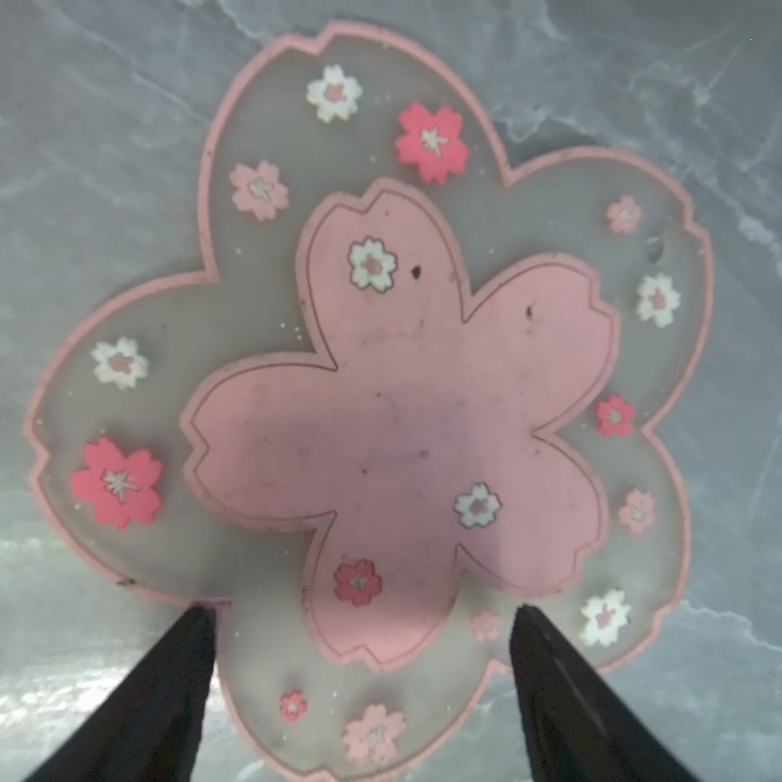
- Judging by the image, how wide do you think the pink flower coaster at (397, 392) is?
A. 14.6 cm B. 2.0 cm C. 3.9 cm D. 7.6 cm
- A. 14.6 cm
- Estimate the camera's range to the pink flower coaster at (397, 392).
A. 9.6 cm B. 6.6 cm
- A. 9.6 cm
